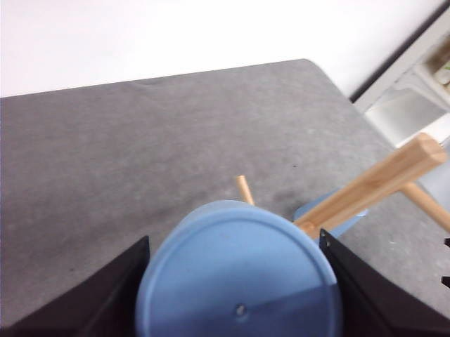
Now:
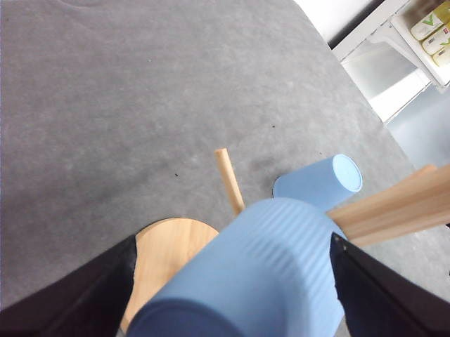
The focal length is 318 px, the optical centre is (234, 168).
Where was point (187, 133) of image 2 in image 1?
[222, 173]
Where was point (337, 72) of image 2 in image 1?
[355, 119]
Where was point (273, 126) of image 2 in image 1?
[294, 166]
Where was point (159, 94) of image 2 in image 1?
[201, 144]
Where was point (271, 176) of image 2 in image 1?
[293, 207]
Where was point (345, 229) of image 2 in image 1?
[312, 221]
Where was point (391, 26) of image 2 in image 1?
[413, 73]
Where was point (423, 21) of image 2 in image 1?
[445, 67]
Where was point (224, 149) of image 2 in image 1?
[242, 177]
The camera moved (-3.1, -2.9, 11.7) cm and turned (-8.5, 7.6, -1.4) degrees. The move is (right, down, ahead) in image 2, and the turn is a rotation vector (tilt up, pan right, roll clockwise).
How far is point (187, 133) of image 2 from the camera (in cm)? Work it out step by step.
Match in image 1: (222, 173)
Lens distortion: small
With the camera's turn undone = (222, 173) rotated by (8.5, -7.6, 1.4) degrees = (179, 124)
Parallax in y = 124 − 133 = -9 px, too small to triangulate
Depth ≈ 45.6 cm
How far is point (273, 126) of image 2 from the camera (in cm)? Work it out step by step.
Match in image 1: (294, 166)
Lens distortion: small
With the camera's turn undone = (294, 166) rotated by (8.5, -7.6, 1.4) degrees = (252, 120)
Parallax in x = 252 − 273 = -21 px
Pixels from centre = 252 − 234 = 18 px
Depth = (focal length × move right − pixels from centre × move ahead) ÷ parallax = (318 × (-3.1) − 18 × 11.7) ÷ (-21) = (-985.8 − 210.6) ÷ (-21) = -1196.4 ÷ (-21) = 57.0 cm
